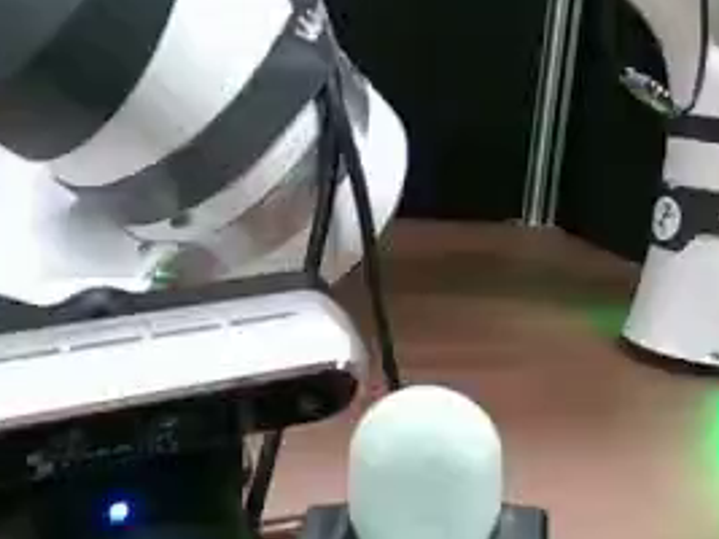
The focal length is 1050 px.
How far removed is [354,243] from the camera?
35.9cm

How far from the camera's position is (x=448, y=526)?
0.469 ft

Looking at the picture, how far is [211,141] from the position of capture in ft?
1.022

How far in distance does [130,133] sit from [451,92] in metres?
1.114

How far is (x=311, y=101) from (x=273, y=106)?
0.049ft

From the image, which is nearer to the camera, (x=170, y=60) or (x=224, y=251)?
(x=170, y=60)

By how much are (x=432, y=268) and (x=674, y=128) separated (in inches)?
14.96

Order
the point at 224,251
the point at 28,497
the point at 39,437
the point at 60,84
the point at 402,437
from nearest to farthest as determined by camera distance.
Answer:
1. the point at 402,437
2. the point at 39,437
3. the point at 28,497
4. the point at 60,84
5. the point at 224,251

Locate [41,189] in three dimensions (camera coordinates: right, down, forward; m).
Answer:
(-0.102, -0.026, 0.352)

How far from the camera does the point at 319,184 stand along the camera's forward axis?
0.338 meters

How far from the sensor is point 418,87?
1.371 m

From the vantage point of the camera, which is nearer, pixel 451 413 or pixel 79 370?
pixel 451 413

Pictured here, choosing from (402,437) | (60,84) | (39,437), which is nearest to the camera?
(402,437)

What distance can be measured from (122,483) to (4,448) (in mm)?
32

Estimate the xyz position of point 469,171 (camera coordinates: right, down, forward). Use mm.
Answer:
(152, -135, 1419)

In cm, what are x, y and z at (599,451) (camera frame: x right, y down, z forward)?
(14.6, 11.0, 62.7)

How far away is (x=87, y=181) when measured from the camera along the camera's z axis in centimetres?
32.3

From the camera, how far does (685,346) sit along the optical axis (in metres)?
0.799

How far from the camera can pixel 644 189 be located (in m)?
1.261

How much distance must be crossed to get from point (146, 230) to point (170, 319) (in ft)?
0.315

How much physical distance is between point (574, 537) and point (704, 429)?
0.213m

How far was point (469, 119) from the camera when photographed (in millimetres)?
1401

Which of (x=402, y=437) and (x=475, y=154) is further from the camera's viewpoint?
(x=475, y=154)
